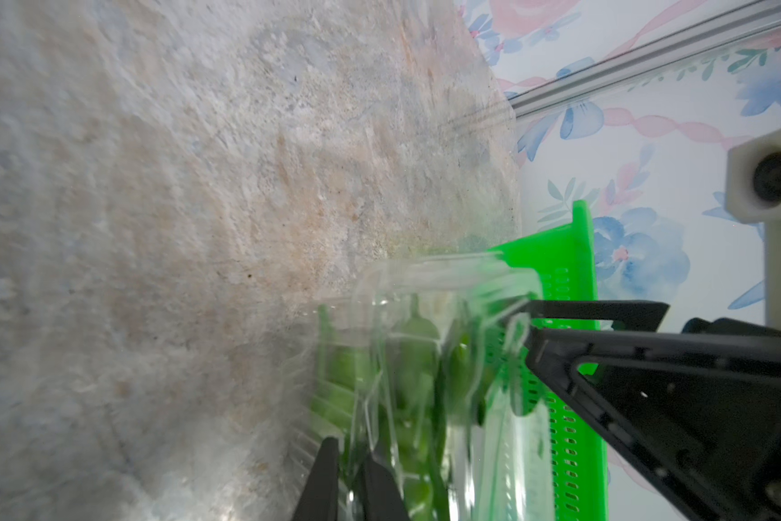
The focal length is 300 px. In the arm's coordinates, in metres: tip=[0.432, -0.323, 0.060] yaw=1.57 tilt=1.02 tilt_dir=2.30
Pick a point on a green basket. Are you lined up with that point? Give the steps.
Green basket: pixel (557, 252)
Spot straight below the gripper: (270, 419)
Gap right in the picture ≈ 0.227 m
Gap up in the picture ≈ 0.088 m
Picture right, in the arm's axes = (cos(yaw), sin(yaw)) = (cos(1.57), sin(1.57)) = (0.001, 1.000)
Picture up, in the arm's axes = (-sin(yaw), cos(yaw)) = (-1.000, 0.001)
Move = gap right · picture right + gap up · picture up = 0.227 · (0.001, 1.000) + 0.088 · (-1.000, 0.001) = (-0.088, 0.227) m
Goal = tip + move = (0.432, -0.323) + (-0.088, 0.227) = (0.344, -0.096) m
Length of the move = √((-0.088)² + 0.227²) = 0.243 m
Lined up (within 0.02 m)? 0.243 ≥ 0.02, so no
